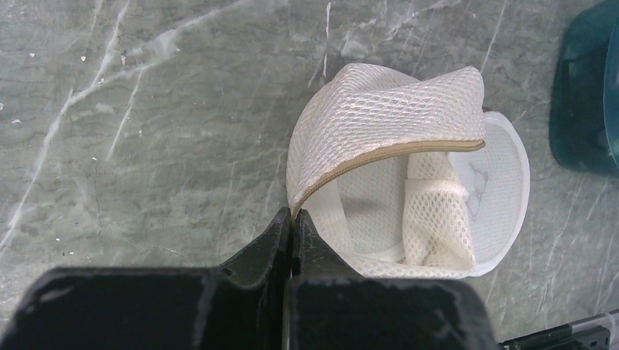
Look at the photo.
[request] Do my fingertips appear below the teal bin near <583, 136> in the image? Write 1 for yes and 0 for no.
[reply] 1
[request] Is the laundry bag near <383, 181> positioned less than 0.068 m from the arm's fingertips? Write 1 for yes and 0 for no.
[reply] 0
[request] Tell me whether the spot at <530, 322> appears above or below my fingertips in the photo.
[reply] below
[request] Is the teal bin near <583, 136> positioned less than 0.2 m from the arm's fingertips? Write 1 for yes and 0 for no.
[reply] 0
